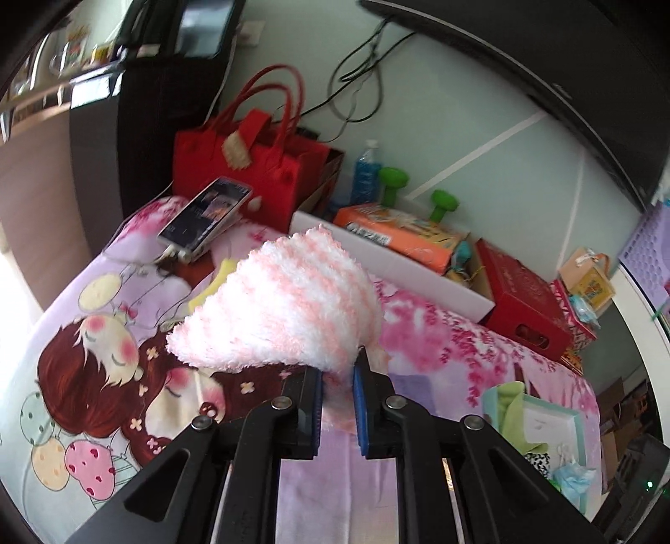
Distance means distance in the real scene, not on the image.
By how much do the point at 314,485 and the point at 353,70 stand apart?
77.9 cm

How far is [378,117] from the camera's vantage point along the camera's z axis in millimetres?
542

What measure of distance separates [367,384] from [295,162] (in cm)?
38.1

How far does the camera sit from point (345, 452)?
0.216 meters

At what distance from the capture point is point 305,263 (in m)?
0.129

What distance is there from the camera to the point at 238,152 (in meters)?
0.393

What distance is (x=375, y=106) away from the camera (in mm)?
524

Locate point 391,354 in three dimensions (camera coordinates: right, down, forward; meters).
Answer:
(0.075, 0.087, 0.322)

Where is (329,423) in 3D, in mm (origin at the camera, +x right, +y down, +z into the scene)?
(-2, 69, 119)

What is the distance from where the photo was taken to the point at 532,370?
0.383 m

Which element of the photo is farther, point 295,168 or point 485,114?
point 485,114

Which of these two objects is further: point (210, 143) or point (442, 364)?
point (210, 143)

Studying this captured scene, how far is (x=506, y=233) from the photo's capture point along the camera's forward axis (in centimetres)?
62.8

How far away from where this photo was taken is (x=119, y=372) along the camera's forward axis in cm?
18.3

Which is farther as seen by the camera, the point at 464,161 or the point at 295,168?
the point at 464,161

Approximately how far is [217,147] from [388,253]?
0.375 m

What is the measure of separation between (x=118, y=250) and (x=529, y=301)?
2.664 ft

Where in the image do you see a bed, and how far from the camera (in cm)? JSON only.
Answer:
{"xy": [440, 347], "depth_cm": 35.7}
